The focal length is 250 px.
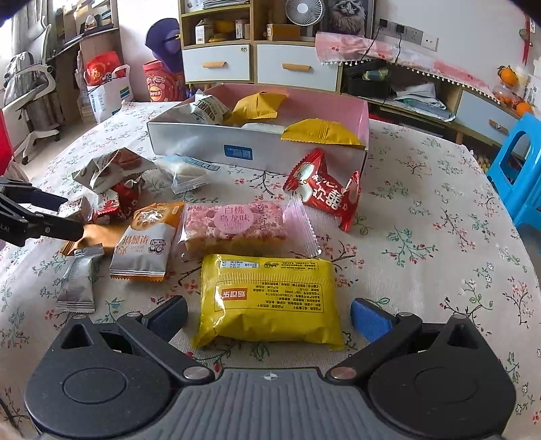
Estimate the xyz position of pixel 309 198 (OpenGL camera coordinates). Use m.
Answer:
(0.032, 0.034, -0.210)

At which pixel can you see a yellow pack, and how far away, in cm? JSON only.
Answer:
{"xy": [269, 301], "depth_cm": 13.0}

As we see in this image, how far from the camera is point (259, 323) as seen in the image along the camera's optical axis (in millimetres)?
124

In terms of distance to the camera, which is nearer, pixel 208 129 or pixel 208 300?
pixel 208 300

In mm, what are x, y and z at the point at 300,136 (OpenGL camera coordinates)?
(26, 92, -213)

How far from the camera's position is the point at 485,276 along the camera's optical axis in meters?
0.165

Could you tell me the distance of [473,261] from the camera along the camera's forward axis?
178mm

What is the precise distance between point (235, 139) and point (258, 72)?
0.973 metres

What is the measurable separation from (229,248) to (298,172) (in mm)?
101

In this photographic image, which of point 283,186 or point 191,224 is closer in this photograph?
point 191,224

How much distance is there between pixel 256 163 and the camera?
0.817ft

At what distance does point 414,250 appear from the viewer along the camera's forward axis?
187 mm

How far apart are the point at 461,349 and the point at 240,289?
0.110 meters

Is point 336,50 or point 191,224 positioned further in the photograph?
point 336,50

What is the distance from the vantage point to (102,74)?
3.514 ft

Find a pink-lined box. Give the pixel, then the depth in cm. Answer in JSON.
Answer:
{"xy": [237, 149], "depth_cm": 24.4}

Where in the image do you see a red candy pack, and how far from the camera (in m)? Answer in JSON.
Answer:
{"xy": [325, 193], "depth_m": 0.193}

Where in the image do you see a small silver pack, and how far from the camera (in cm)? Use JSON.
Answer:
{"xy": [79, 281], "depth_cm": 14.9}

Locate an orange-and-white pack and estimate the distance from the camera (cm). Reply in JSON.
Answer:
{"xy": [149, 240], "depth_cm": 16.2}

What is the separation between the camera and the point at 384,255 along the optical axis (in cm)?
18.3

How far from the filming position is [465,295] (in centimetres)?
15.4

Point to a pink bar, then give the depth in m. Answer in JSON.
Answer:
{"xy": [237, 223], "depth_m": 0.166}

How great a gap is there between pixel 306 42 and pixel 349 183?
0.994 metres
